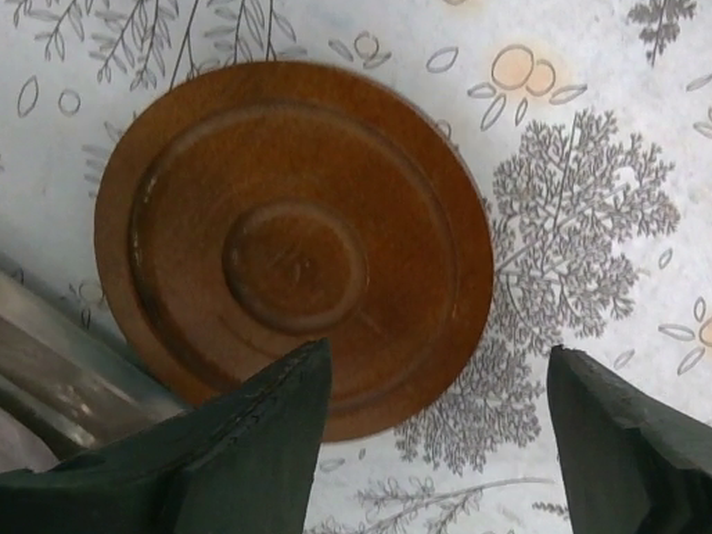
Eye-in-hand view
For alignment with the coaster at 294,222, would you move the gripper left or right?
Left, I think.
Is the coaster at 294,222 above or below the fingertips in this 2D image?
The coaster at 294,222 appears above the fingertips in the 2D image.
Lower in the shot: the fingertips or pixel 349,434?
In the shot, pixel 349,434 appears lower than the fingertips.
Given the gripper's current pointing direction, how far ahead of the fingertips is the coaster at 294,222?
Roughly 3.6 cm ahead of the tips.
